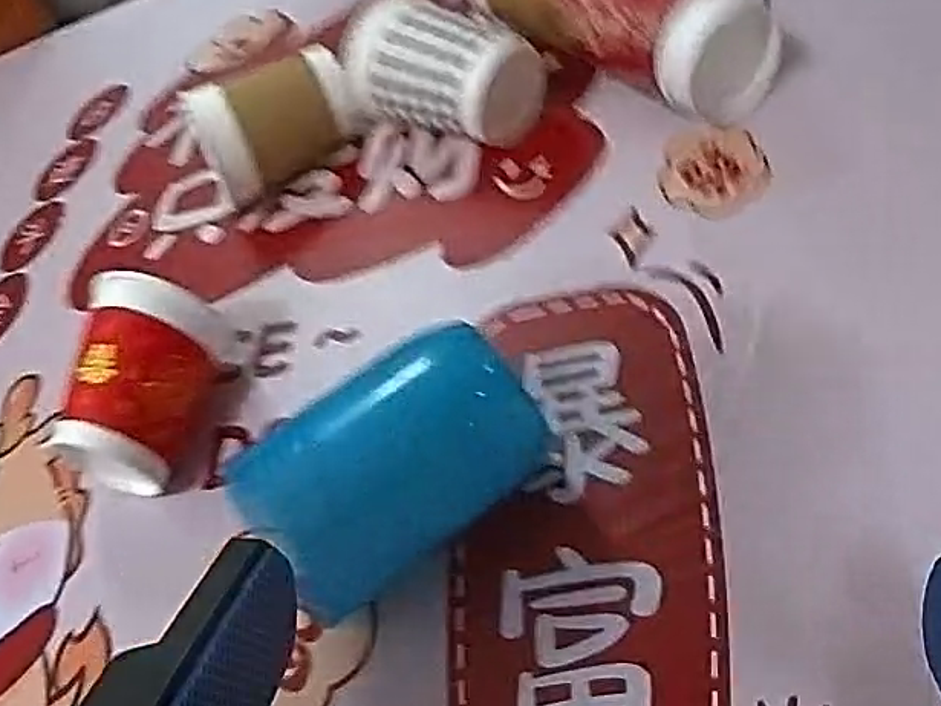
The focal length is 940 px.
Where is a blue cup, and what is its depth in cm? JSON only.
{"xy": [435, 429], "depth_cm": 29.5}
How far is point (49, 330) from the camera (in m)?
0.48
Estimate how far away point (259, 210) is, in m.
0.49
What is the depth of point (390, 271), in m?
0.44
